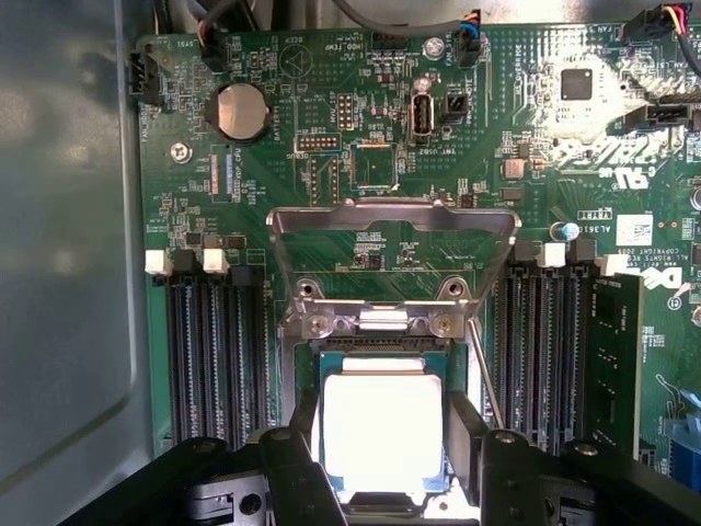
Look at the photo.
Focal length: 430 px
depth from camera for pixel (377, 346)
[inches] No need to be exact.
6

Quick one: depth of the open socket at pixel (372, 343) in inches? No need to be exact.
6

Depth estimate for the cpu at pixel (383, 421), please. [inches] No need to be exact.
6

What's the camera's distance to pixel (87, 435) in inches? No need to be exact.
5

What's the distance to pixel (148, 391) from the camera position in inches? No need to be exact.
7

If I'm looking through this camera, how far away is pixel (477, 69) in inches? No need to be exact.
6

Tell me how far it is between the cpu at pixel (383, 421) and the open socket at pixel (372, 343). [inches] No need to be exact.
1

